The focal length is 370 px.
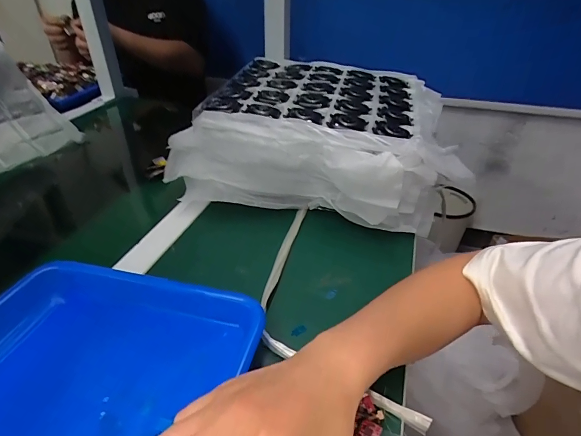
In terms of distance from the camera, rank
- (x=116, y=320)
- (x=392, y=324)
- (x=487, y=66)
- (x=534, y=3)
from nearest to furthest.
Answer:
(x=392, y=324) < (x=116, y=320) < (x=534, y=3) < (x=487, y=66)

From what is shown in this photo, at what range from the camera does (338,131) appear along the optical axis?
42.6 centimetres

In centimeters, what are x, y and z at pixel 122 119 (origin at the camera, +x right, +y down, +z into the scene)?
(-41.5, -24.3, 90.3)

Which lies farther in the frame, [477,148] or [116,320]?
[477,148]

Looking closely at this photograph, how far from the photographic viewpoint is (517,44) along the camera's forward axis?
1.940 feet

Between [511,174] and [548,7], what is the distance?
0.676 meters

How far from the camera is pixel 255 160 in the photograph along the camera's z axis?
455 millimetres

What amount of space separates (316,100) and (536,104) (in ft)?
2.204

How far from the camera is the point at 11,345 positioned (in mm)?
324

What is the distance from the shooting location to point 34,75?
843 millimetres

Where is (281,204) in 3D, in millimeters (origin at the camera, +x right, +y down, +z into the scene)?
(-13, -19, 504)

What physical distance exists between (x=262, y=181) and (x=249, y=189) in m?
0.022

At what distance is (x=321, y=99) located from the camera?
484mm

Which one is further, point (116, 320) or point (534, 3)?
point (534, 3)

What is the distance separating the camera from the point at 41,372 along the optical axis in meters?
0.308

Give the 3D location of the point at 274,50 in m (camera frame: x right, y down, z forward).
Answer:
(-0.031, -0.334, 0.730)

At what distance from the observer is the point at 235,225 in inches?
19.55

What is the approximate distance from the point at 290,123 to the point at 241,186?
0.354 feet

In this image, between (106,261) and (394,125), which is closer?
(394,125)

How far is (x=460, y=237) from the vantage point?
1.282 metres

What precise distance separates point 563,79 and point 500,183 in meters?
0.425

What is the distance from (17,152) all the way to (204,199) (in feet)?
1.336

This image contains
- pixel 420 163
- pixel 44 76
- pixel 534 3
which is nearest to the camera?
pixel 420 163
